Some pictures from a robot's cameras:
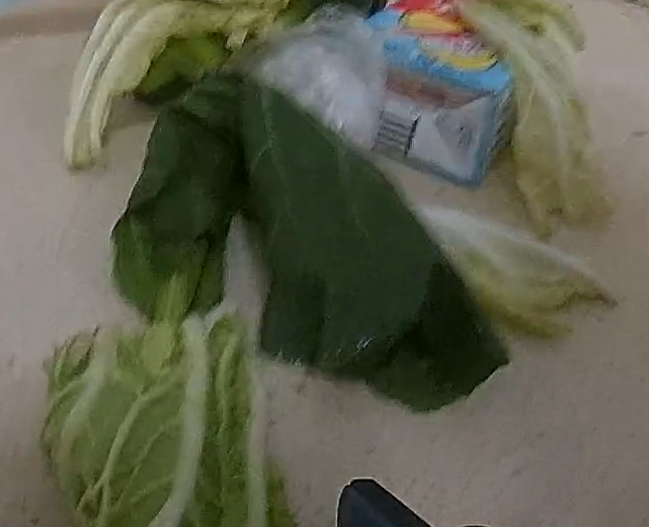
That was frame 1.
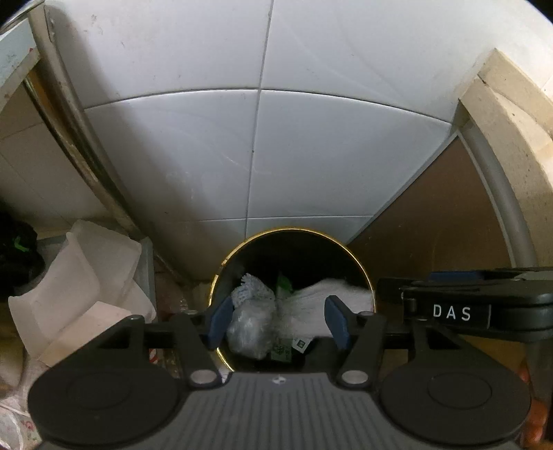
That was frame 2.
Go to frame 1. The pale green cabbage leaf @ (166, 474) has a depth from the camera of sixteen centimetres.
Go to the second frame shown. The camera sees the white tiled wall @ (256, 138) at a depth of twenty-four centimetres.
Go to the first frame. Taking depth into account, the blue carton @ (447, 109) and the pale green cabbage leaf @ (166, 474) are seventeen centimetres apart.
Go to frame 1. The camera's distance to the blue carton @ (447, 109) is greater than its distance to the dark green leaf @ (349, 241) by six centimetres.
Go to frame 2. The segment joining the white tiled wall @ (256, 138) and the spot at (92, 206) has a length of twenty-five centimetres.
